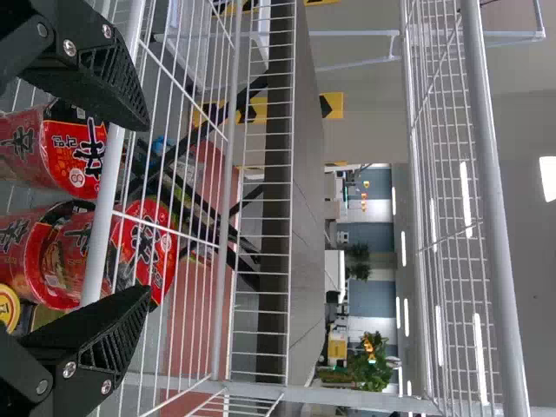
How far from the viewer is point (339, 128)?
5.984ft

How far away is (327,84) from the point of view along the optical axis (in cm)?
165.5

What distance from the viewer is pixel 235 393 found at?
44.1 cm

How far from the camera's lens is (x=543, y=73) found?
1.450 meters

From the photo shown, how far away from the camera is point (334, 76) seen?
165.7 cm

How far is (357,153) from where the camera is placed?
6.984 ft

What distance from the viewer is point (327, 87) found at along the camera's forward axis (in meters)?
1.652
